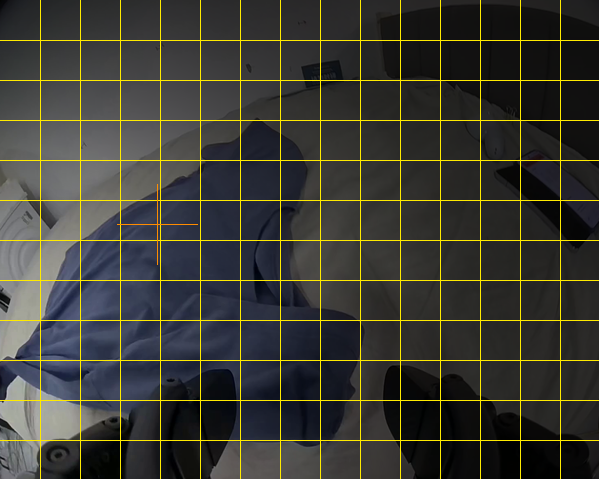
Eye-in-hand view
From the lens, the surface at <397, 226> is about 213 millimeters away.
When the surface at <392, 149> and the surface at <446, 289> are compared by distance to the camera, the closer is the surface at <446, 289>.
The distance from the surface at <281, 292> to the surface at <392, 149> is 261 millimeters.
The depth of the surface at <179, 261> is 248 millimeters.
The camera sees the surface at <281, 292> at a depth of 190 millimeters.
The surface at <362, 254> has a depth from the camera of 201 millimeters.
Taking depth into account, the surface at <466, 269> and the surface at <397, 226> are 78 millimeters apart.
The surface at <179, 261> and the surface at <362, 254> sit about 204 millimeters from each other.
